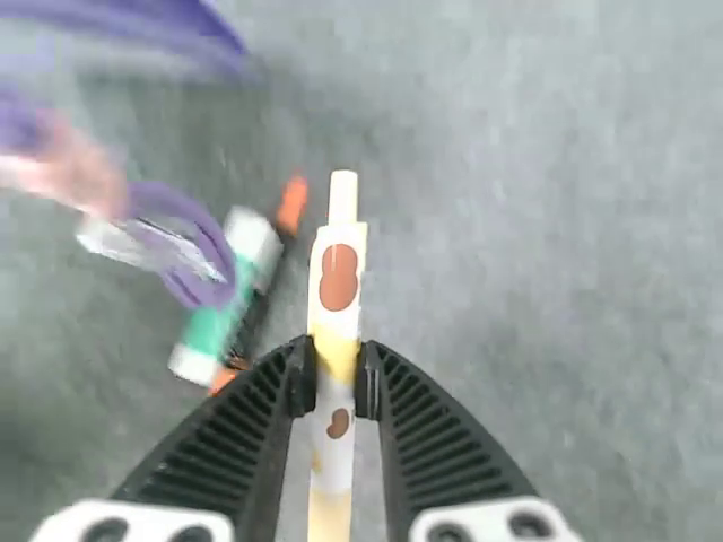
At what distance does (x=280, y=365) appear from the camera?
0.119m

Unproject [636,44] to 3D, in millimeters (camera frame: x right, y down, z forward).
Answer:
(166, -143, 321)

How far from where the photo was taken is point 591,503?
25.3 centimetres

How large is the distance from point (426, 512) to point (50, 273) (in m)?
0.248

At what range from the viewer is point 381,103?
11.62 inches

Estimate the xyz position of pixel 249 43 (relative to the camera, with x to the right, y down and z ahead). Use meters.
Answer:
(-0.071, -0.131, 0.294)

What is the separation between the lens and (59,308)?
0.832 ft

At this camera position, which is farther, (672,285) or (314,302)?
(672,285)

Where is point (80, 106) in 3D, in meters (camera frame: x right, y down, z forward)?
(-0.158, -0.089, 0.276)

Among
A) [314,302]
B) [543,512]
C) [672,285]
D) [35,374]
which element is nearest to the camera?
[543,512]

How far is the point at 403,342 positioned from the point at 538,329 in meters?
0.073

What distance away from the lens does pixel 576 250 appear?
0.286m

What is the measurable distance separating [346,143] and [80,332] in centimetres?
16.8

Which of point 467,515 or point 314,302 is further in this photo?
point 314,302

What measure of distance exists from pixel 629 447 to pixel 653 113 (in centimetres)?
19.7

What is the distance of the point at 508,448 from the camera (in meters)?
0.257

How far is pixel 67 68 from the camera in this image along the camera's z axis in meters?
0.279

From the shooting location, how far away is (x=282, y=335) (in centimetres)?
26.1

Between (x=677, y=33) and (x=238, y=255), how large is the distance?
308mm

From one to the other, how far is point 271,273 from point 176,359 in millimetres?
63

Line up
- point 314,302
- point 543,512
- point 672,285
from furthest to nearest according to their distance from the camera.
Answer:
1. point 672,285
2. point 314,302
3. point 543,512

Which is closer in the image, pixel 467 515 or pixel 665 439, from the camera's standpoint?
pixel 467 515

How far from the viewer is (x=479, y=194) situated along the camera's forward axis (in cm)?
28.9
